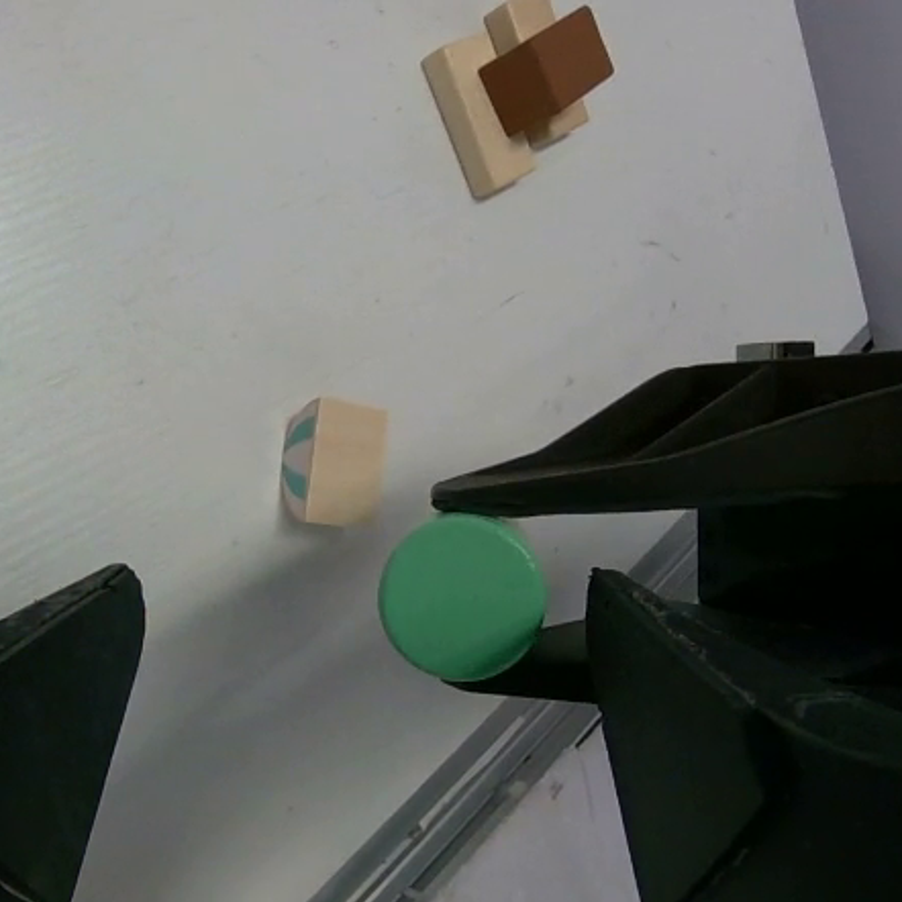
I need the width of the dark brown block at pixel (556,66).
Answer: 2.9 centimeters.
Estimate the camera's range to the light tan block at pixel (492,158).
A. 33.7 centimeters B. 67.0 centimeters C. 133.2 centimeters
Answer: A
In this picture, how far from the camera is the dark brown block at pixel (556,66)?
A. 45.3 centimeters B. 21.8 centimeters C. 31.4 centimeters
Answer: C
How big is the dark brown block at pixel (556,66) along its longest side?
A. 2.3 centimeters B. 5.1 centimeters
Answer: B
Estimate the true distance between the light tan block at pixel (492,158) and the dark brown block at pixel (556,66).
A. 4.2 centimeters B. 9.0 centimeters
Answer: A
